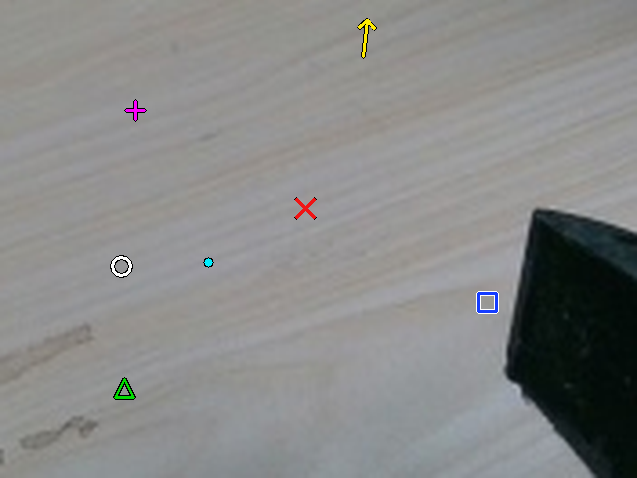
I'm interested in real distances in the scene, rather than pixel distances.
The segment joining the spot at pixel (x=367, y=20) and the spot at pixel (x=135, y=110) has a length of 9.2 centimetres.
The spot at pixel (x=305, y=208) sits 23.4 centimetres from the camera.
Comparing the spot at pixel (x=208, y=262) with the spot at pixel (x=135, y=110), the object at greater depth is the spot at pixel (x=135, y=110).
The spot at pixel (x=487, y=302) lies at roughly 21.2 centimetres from the camera.
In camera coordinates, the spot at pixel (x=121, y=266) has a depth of 22.1 centimetres.
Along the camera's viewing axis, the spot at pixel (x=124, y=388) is 19.5 centimetres out.
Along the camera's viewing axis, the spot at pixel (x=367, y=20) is 29.4 centimetres out.
